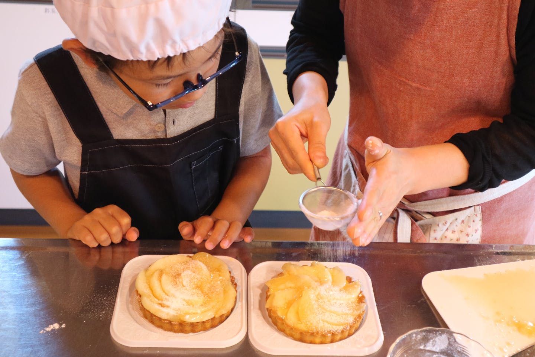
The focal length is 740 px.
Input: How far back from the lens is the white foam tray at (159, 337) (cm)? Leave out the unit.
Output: 77.6
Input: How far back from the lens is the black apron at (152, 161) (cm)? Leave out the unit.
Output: 96.3
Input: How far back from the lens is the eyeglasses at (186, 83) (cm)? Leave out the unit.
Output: 84.6
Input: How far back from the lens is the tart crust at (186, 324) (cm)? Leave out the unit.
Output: 78.4
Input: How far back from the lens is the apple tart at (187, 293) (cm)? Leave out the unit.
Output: 81.1
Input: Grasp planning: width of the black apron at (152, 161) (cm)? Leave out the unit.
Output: 30.0
